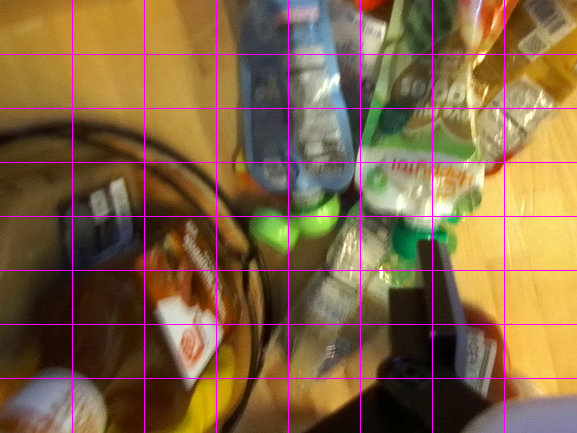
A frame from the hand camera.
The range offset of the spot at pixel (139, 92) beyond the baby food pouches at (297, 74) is 70 millimetres.
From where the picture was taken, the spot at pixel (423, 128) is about 309 millimetres away.
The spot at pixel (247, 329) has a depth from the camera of 386 millimetres.
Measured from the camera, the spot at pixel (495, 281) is 375 millimetres away.
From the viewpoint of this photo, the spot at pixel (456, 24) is 293 millimetres away.
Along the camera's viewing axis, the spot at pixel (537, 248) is 364 millimetres out.
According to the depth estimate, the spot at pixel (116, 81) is 393 millimetres from the camera.
